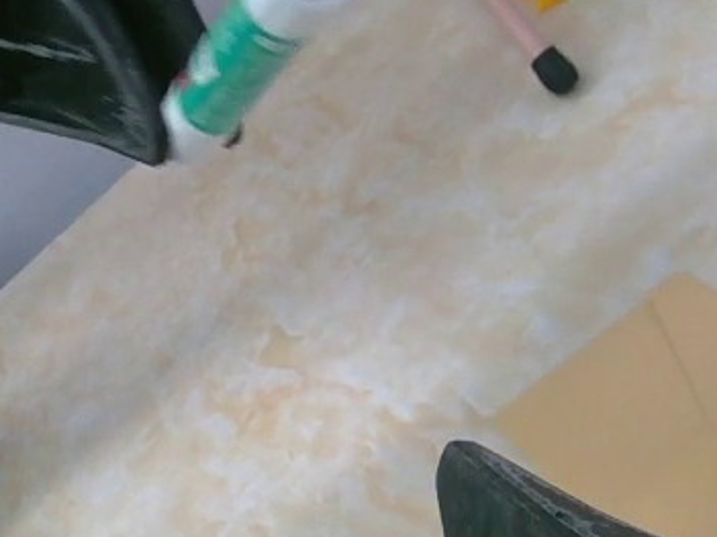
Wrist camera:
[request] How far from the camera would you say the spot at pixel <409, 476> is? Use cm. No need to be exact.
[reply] approximately 44 cm
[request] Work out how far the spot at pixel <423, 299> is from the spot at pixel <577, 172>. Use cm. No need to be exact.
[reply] approximately 11 cm
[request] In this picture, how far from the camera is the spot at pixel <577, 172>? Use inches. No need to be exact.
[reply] approximately 20 in
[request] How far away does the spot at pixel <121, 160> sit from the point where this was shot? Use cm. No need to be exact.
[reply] approximately 85 cm
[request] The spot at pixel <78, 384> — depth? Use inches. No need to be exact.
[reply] approximately 25 in
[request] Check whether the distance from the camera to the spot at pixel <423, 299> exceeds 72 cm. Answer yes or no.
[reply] no
